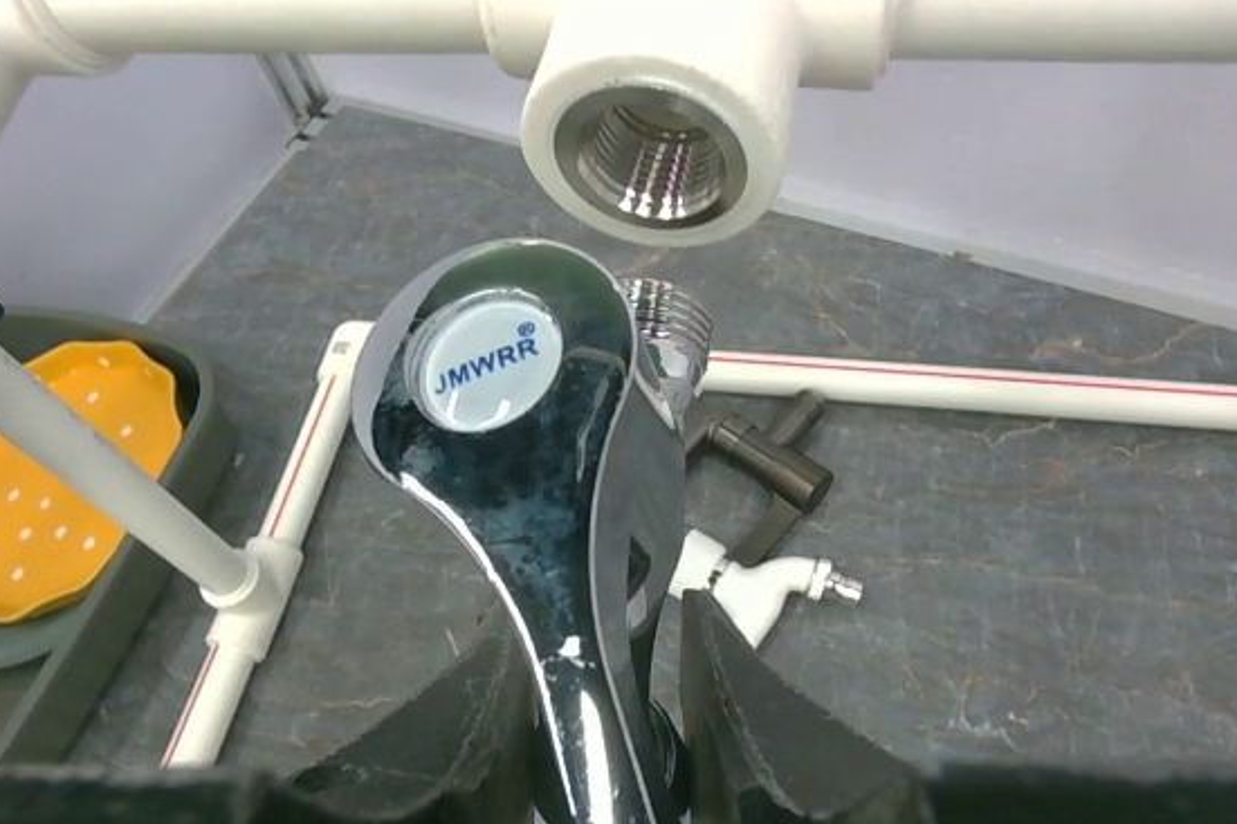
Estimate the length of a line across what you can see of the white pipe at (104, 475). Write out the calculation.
Physical span ≈ 2.2 cm
Edges: (88, 496), (122, 455)
Span in the image = sqrt((122 - 88)^2 + (496 - 455)^2) = 53 px
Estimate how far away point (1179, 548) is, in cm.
47.0
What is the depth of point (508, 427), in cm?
8.1
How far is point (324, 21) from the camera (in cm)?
14.7
